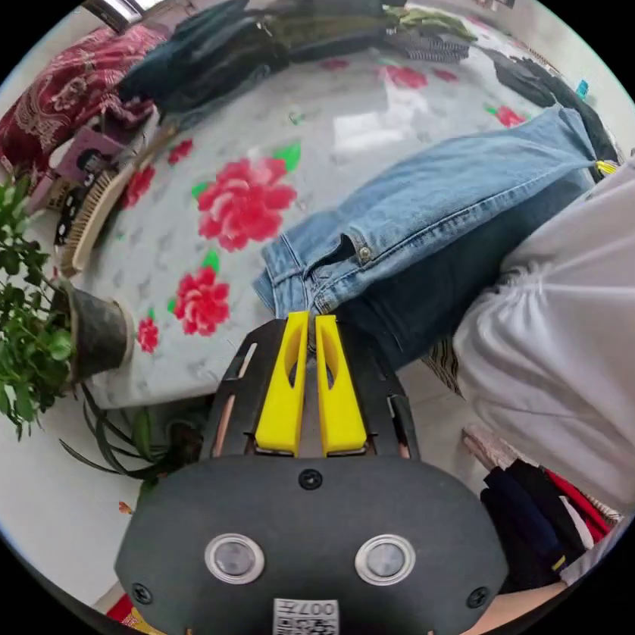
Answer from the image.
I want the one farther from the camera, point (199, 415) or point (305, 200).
point (199, 415)
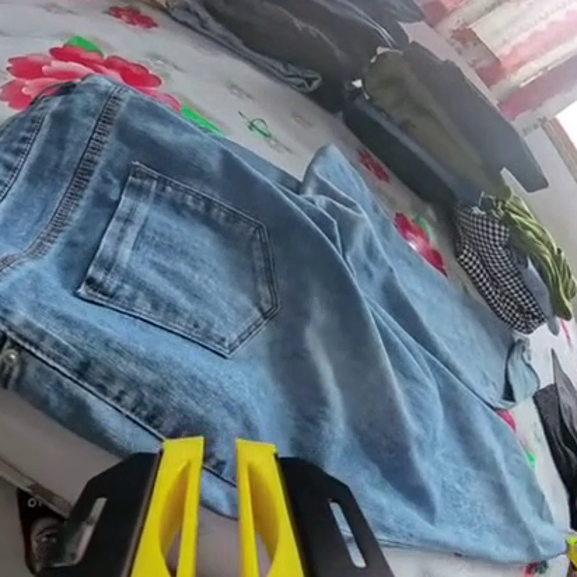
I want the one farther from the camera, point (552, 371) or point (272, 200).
point (552, 371)
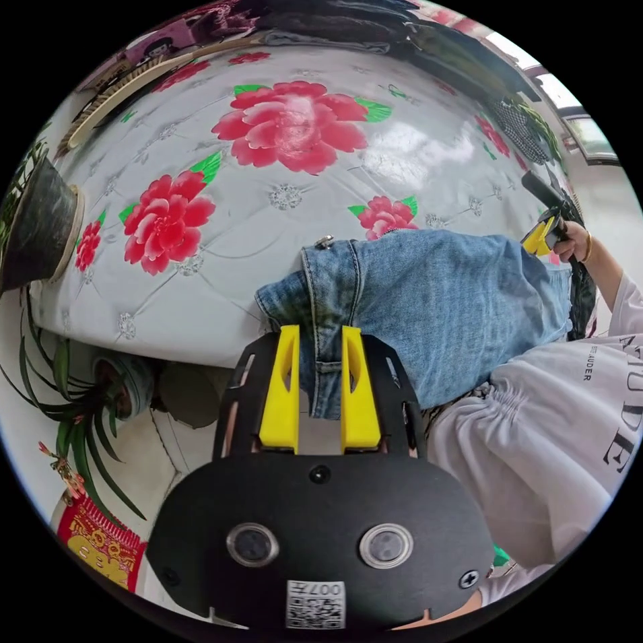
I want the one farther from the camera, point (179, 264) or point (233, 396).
point (179, 264)
